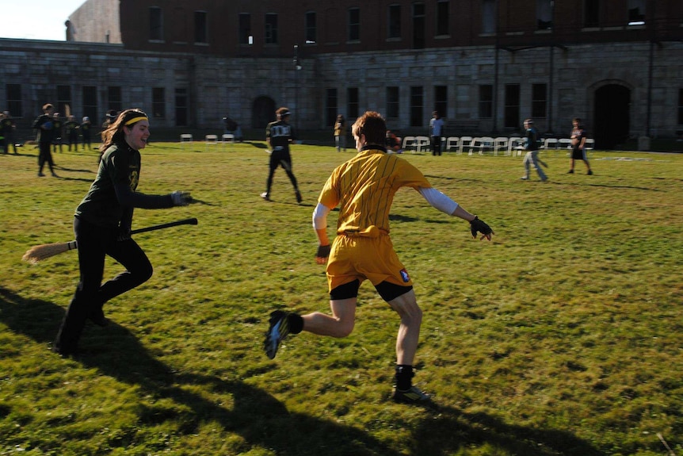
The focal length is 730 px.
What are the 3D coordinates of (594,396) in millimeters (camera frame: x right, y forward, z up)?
(1892, 5473, -1255)

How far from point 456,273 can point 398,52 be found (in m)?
39.2

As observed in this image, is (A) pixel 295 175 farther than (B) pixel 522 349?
Yes

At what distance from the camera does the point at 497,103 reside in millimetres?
43531

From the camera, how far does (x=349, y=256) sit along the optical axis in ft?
16.8

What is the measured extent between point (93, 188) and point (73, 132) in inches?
1145

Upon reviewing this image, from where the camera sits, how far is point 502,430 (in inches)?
194

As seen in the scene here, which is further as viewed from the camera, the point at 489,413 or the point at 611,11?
the point at 611,11

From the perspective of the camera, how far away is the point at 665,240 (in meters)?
11.4

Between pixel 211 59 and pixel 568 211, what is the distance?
38.0 m

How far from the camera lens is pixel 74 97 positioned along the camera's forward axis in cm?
4591

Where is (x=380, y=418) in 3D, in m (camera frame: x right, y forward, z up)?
(0.27, 5.09, -1.32)

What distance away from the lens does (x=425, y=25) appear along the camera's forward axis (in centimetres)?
4738

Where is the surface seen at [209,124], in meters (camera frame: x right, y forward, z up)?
(-8.74, 48.53, 6.83)

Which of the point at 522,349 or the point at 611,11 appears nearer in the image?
the point at 522,349

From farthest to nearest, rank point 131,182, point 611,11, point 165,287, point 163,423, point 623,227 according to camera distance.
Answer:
point 611,11
point 623,227
point 165,287
point 131,182
point 163,423

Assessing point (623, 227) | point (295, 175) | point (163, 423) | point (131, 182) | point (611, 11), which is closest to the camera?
point (163, 423)

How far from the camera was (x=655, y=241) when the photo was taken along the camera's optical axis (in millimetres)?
11352

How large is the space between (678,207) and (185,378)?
1238 cm

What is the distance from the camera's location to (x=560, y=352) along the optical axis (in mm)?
6387

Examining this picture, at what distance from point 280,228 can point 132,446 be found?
25.4ft

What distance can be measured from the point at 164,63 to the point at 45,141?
30.7 meters

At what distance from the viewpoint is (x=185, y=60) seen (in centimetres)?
4922
